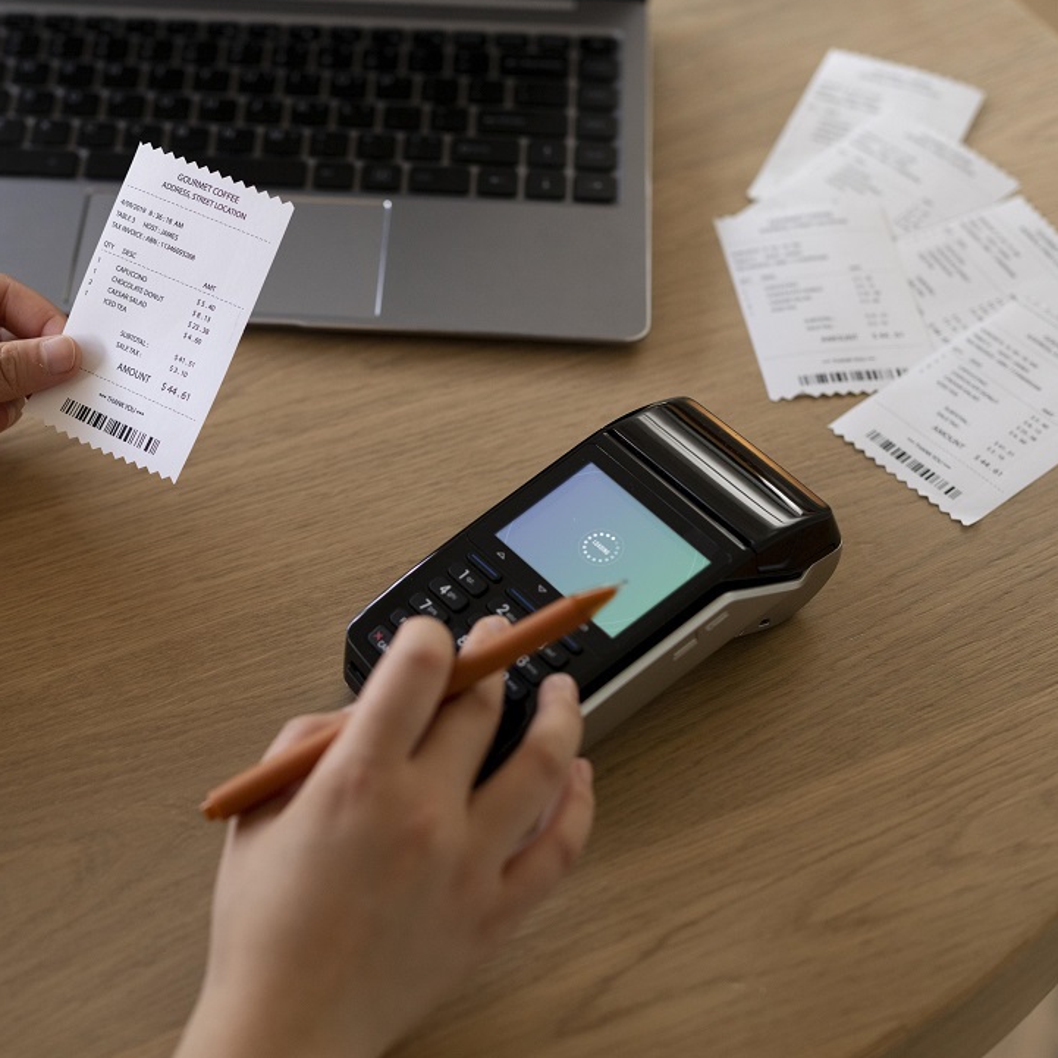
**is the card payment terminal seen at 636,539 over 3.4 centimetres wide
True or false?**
true

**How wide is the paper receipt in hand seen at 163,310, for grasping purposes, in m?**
0.053 metres

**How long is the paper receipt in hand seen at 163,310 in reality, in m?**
0.095 metres

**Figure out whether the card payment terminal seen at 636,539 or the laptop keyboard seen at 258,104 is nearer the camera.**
the card payment terminal

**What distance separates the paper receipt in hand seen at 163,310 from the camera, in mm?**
714 millimetres

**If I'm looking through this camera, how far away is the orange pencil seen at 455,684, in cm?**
62.0 centimetres

